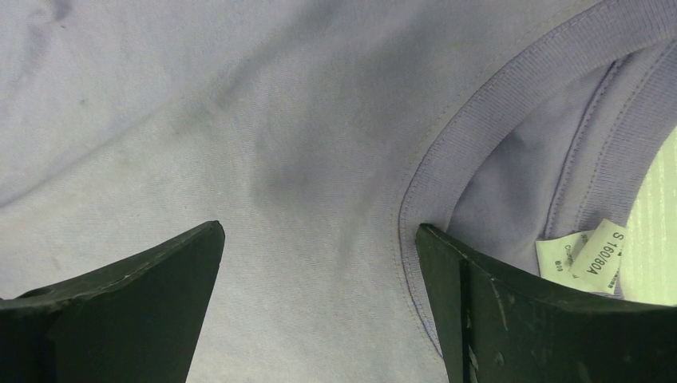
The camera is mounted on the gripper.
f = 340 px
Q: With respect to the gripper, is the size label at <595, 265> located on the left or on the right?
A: right
